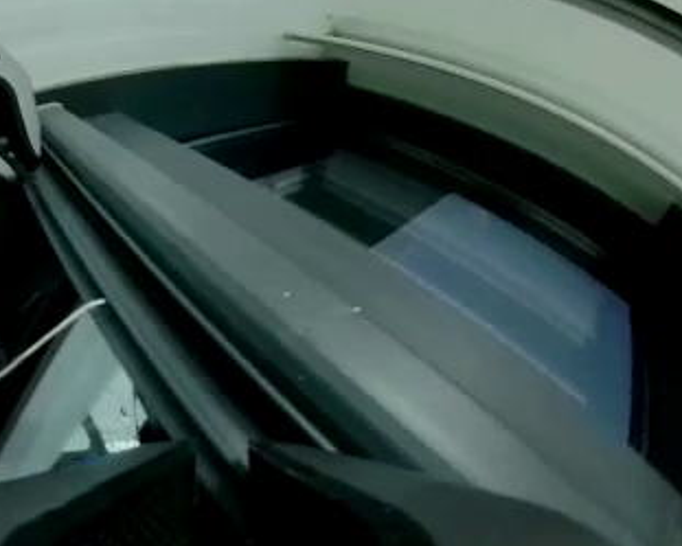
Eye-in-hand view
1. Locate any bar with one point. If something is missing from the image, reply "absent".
x=121, y=288
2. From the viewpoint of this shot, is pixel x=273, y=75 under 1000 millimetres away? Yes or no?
yes
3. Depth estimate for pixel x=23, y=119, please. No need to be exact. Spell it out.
one hundred seventy-four millimetres
